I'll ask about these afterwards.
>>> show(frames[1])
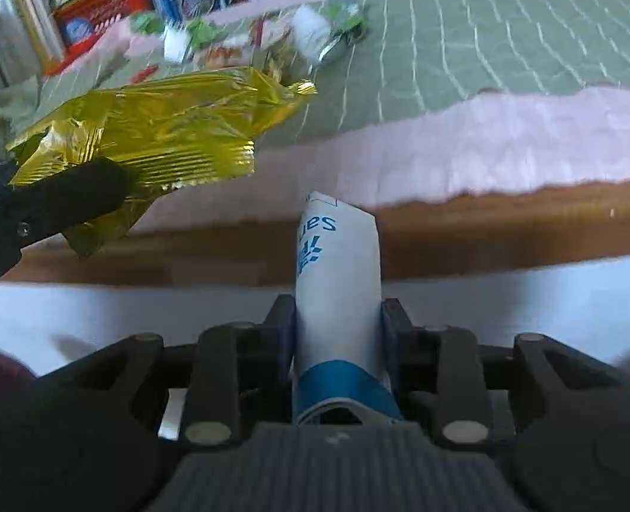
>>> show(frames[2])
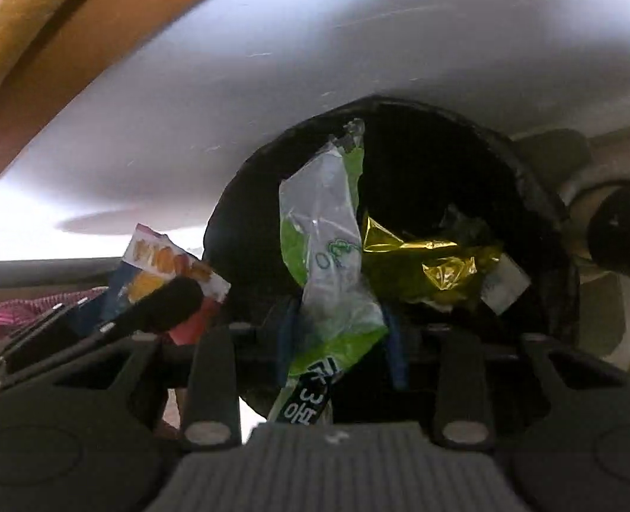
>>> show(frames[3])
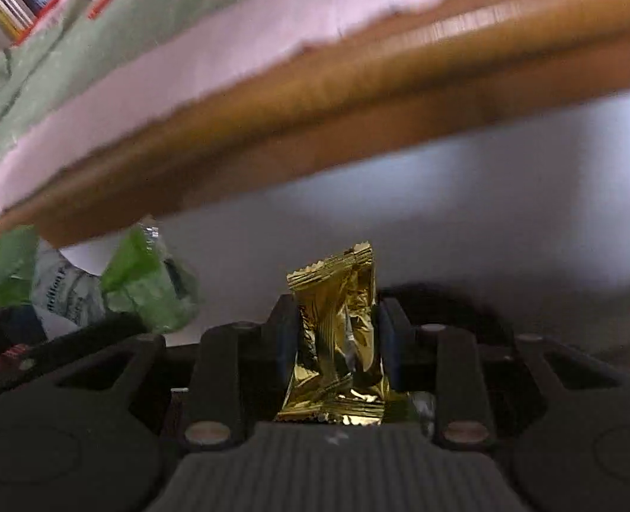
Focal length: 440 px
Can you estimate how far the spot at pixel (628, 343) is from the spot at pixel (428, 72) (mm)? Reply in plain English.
Best guess: 558 millimeters.
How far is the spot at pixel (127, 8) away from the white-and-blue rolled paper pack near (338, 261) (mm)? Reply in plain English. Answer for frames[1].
Close to 798 millimeters.
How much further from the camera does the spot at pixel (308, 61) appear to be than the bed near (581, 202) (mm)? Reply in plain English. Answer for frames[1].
Approximately 180 millimeters.
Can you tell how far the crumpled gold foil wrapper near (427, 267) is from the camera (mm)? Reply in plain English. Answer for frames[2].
Its depth is about 389 millimeters.
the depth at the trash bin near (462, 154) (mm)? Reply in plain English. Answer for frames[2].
I'd say 290 millimeters.
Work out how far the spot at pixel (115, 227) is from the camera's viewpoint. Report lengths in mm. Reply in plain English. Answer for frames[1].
152 millimeters, roughly.
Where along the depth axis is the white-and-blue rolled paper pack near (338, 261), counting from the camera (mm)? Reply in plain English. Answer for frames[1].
Its depth is about 138 millimeters.
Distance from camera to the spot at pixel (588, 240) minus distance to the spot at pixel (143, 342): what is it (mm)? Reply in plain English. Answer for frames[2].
223 millimeters.
